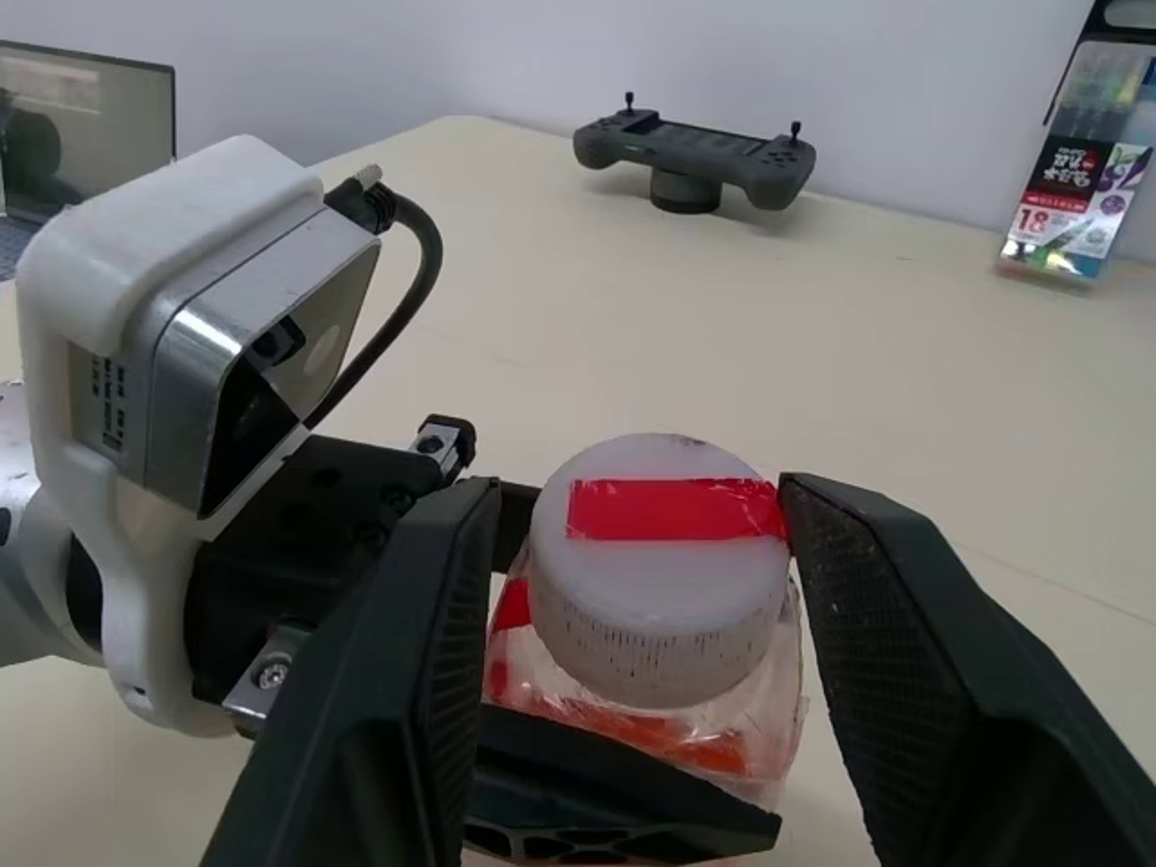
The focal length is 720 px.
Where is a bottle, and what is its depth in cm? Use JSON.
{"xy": [643, 627], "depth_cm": 8.9}
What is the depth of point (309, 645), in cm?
6.6
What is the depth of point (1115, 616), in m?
0.297
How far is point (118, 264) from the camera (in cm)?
9.0
